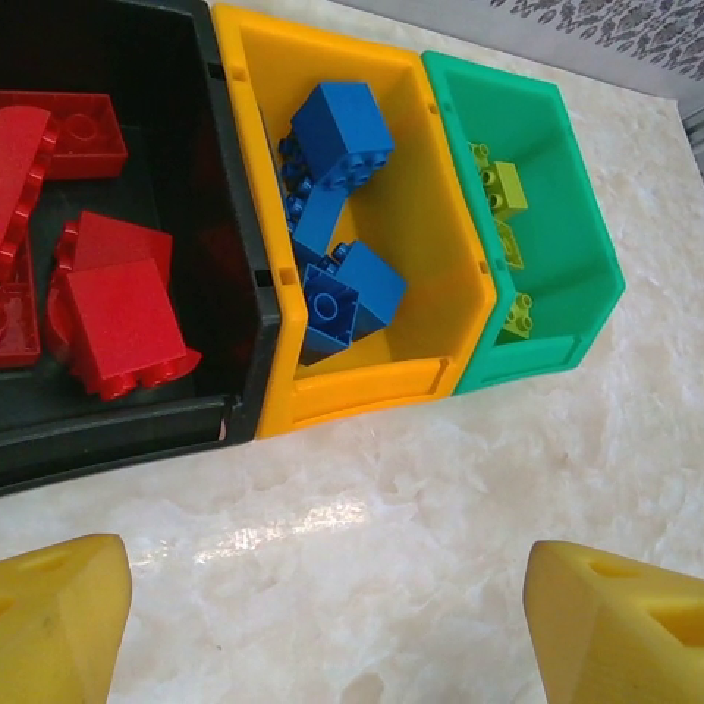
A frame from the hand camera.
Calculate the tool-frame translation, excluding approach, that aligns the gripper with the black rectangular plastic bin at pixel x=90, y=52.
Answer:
Left: 3.9in; up: 3.2in
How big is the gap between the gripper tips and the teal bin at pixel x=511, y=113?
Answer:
13.6in
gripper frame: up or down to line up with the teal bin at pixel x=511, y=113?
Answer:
Up
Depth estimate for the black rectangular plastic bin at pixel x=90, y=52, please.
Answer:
9.3in
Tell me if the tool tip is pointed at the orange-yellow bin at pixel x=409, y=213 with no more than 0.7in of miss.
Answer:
No
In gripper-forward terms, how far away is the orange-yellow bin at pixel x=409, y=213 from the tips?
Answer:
9.6in
